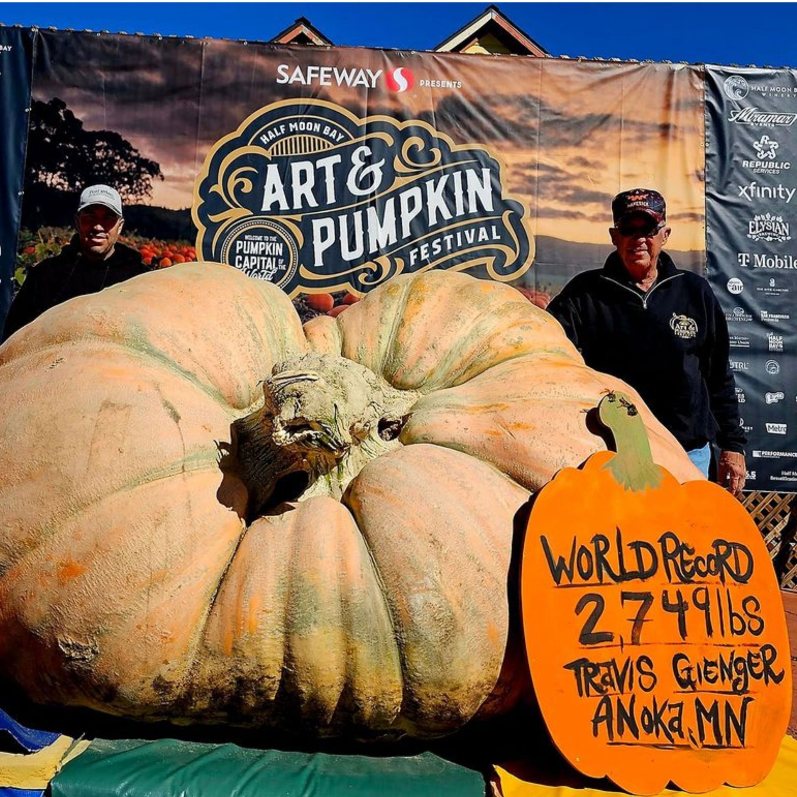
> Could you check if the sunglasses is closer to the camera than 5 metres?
yes
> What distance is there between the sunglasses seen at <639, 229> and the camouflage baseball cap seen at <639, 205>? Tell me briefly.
About 0.08 metres apart.
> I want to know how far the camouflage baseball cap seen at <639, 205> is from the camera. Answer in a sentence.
I'd estimate 3.66 metres.
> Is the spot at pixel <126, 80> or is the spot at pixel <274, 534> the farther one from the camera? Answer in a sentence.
The spot at pixel <126, 80> is deeper.
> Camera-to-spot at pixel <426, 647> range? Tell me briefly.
Approximately 2.66 metres.
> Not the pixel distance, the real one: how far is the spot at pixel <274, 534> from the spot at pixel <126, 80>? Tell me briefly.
Approximately 3.47 metres.
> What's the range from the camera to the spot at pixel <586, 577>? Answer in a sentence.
That's 2.77 metres.
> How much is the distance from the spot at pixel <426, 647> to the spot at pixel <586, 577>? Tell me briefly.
0.42 metres
